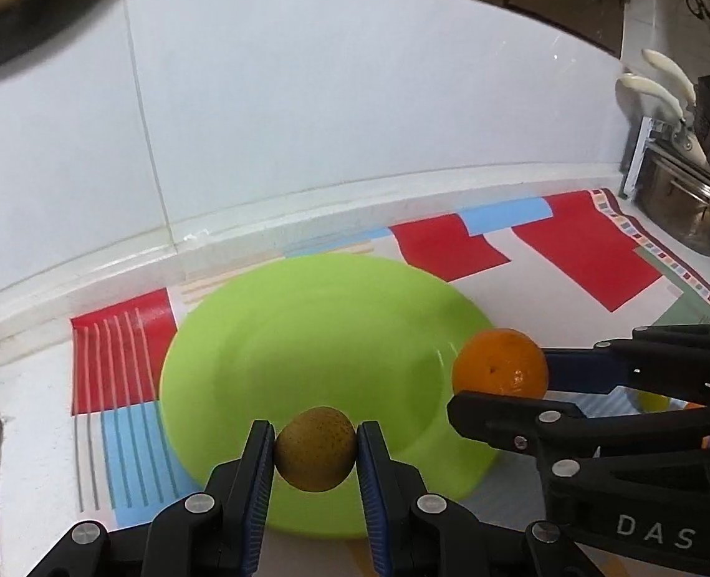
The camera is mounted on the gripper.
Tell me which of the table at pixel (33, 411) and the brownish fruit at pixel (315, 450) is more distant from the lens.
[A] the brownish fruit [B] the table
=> [B] the table
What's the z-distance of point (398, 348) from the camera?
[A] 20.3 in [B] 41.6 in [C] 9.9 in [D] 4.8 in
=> [C] 9.9 in
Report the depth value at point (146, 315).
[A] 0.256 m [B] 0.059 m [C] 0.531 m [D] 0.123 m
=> [A] 0.256 m
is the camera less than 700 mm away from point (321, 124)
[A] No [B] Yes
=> [B] Yes
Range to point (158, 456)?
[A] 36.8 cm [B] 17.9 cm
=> [B] 17.9 cm
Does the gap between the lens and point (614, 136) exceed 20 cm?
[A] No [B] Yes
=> [B] Yes
